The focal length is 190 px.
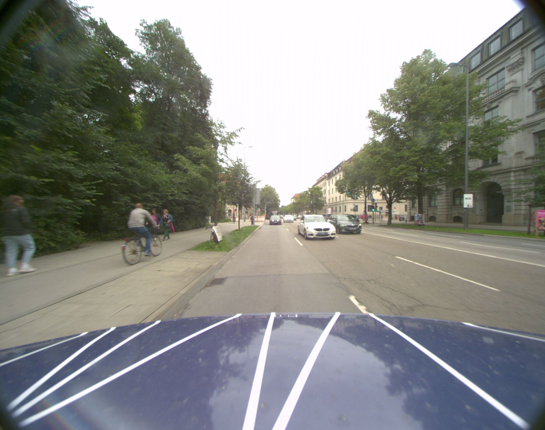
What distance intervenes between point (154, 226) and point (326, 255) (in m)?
8.68

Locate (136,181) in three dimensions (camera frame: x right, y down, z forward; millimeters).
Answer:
(-7876, -2020, 10970)

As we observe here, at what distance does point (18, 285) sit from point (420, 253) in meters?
12.1

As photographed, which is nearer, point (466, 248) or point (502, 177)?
point (466, 248)

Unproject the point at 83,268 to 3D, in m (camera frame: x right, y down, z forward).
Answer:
(-5.28, 1.44, 5.32)

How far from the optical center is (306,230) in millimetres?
12271

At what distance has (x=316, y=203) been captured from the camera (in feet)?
244

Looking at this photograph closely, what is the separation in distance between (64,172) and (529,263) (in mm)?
15417

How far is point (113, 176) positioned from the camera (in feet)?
28.0

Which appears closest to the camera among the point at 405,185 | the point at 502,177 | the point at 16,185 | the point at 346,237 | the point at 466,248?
the point at 16,185

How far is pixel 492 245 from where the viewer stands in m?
10.8

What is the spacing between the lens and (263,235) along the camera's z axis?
49.6ft

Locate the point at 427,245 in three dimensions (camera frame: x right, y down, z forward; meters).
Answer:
(8.11, 1.52, 10.09)

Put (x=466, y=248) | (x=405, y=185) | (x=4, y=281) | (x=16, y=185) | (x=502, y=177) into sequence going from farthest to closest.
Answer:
(x=405, y=185) > (x=502, y=177) > (x=466, y=248) > (x=16, y=185) > (x=4, y=281)

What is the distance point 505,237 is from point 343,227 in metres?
11.4

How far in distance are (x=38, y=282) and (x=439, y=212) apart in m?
39.6

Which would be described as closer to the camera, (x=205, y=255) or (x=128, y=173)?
(x=205, y=255)

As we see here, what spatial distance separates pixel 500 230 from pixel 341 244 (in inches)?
827

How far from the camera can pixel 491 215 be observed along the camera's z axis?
2306cm

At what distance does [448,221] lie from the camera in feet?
91.7

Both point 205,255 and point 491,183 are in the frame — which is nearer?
point 205,255

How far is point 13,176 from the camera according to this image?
5.20 meters

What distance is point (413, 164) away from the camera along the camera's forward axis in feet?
59.4
